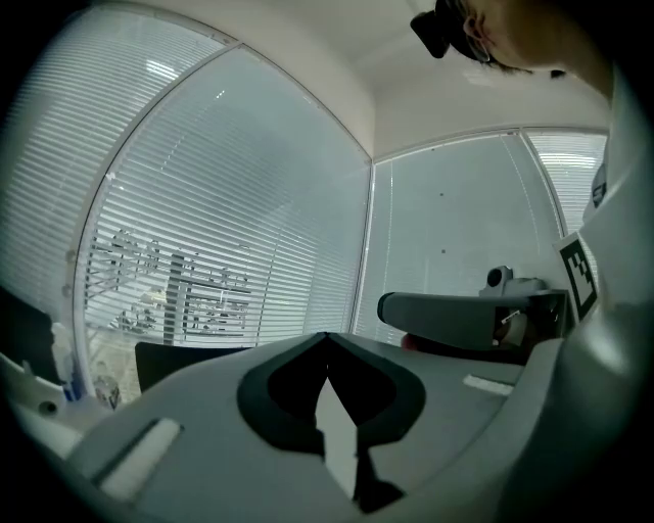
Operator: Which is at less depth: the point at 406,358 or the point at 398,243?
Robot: point at 406,358
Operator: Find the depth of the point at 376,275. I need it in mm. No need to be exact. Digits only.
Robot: 907
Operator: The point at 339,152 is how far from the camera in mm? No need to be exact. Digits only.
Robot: 790
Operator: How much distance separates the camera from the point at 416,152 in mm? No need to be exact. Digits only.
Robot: 858
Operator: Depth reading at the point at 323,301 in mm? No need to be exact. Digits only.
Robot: 722
